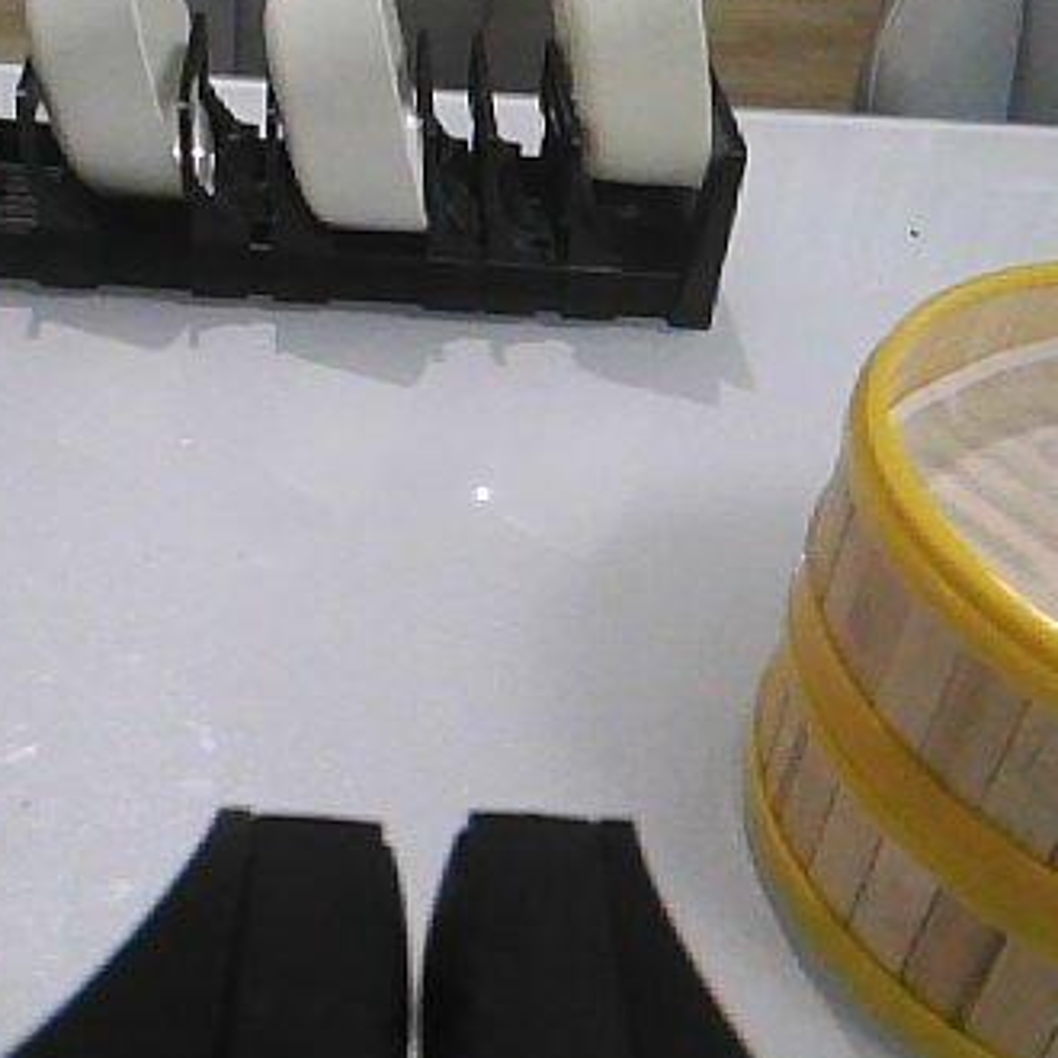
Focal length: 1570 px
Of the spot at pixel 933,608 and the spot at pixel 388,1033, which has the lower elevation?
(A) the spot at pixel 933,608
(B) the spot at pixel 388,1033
(A) the spot at pixel 933,608
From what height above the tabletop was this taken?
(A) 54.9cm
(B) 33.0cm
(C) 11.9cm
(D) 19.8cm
(B) 33.0cm
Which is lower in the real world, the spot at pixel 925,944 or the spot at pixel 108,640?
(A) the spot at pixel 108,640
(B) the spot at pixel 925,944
(A) the spot at pixel 108,640
